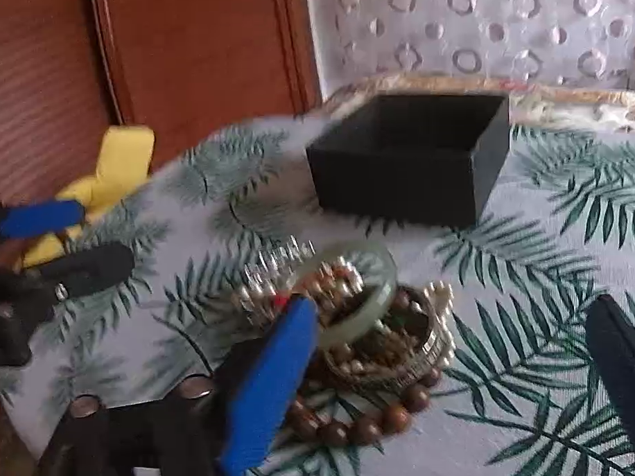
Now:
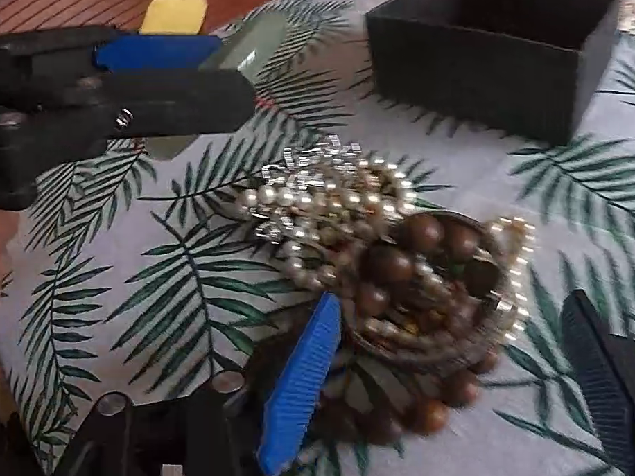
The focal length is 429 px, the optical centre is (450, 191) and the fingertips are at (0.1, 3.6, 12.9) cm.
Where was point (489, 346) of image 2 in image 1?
[430, 365]
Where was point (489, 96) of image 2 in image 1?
[408, 200]
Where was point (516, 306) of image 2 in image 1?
[447, 340]
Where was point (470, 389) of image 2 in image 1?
[422, 396]
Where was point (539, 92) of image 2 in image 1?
[445, 191]
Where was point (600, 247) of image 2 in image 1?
[506, 293]
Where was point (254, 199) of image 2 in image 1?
[242, 297]
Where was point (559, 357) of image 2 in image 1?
[485, 369]
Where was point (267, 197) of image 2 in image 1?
[251, 294]
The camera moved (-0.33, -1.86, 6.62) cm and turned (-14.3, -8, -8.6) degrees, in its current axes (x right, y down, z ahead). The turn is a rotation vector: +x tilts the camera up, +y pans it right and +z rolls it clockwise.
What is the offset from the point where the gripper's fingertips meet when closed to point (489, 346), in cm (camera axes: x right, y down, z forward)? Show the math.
Same point in image 1: (430, 365)
Lens distortion: small
Without the rotation = (430, 365) rotated by (14.3, 8, 8.6) degrees = (473, 250)
Parallax in y = 250 - 346 = -96 px
Pixels from centre = 250 - 191 = 59 px
Depth = (focal length * move down - pixels from centre * move ahead) / parallax = (429 * (-1.86) - 59 * 6.62) / (-96) = (-797.94 - 390.58) / (-96) = -1188.52 / (-96) = 12.4 cm
Right of the camera ~ 1.2 cm
Down from the camera ~ 4.7 cm
From the fingertips = (right, down, depth) - fingertips = (1.2, 4.7, 12.4) - (0.1, 3.6, 12.9) = (1.1, 1.1, -0.5) cm
Between the fingers? yes
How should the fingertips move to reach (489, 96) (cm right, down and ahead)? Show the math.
Same point in image 1: (408, 200)
Lens distortion: small
Without the rotation = (408, 200) rotated by (14.3, 8, 8.6) degrees = (475, 90)
Parallax in x = 475 - 489 = -14 px
Pixels from centre = 475 - 450 = 25 px
Depth = (focal length * move right - pixels from centre * move ahead) / parallax = (429 * (-0.33) - 25 * 6.62) / (-14) = (-141.57 - 165.5) / (-14) = -307.07 / (-14) = 21.9 cm
Right of the camera = (x - centre x) * depth / focal length = (489 - 450) * 21.9 / 429 = 2.0 cm
Down from the camera = (y - centre y) * depth / focal length = (96 - 191) * 21.9 / 429 = -4.8 cm
From the fingertips = (right, down, depth) - fingertips = (2.0, -4.8, 21.9) - (0.1, 3.6, 12.9) = (1.9, -8.4, 9.0) cm
Between the fingers? no
